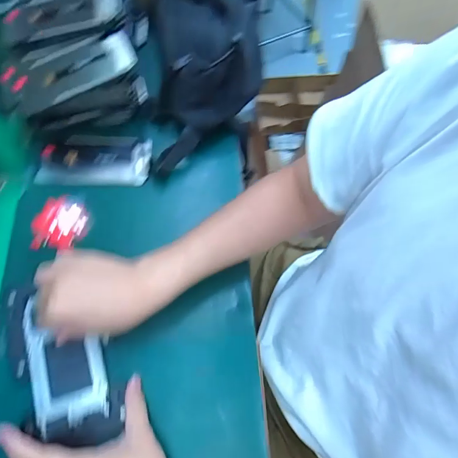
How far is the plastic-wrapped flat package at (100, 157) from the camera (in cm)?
50.0
